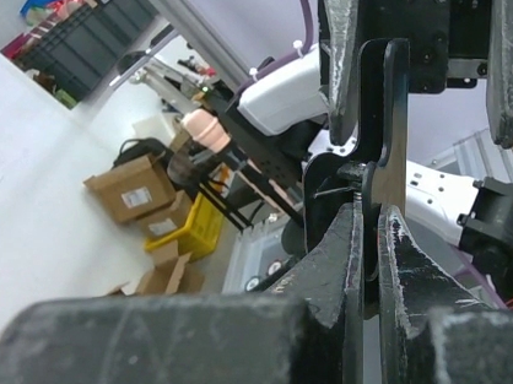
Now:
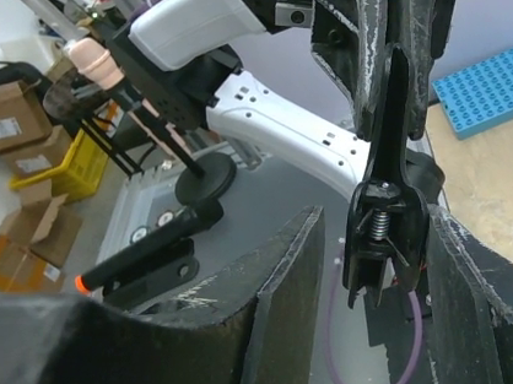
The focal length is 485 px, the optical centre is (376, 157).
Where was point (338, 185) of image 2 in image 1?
[429, 223]
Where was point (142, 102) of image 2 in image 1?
[247, 161]
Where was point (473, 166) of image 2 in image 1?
out of view
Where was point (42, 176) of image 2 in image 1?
[170, 237]
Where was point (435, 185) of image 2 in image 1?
out of view
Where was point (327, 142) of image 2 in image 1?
[414, 183]
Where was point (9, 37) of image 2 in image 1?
[139, 117]
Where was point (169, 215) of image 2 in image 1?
[278, 264]
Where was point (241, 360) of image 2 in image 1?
on the gripper
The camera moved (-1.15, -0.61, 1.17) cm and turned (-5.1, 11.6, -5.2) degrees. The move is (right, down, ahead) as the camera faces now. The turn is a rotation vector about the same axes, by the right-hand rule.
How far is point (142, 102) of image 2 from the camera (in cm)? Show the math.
Same point in image 1: (247, 161)
Lens distortion: small
Corrected for the turn = (247, 161) rotated by (5.1, -11.6, 5.2) degrees = (136, 99)
Disparity in x = 136 - 142 = -6 px, too small to triangulate
Depth by eye: about 72.5 cm
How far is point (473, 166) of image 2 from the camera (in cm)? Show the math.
Same point in image 1: out of view, so can't triangulate
Depth by eye: about 66.9 cm
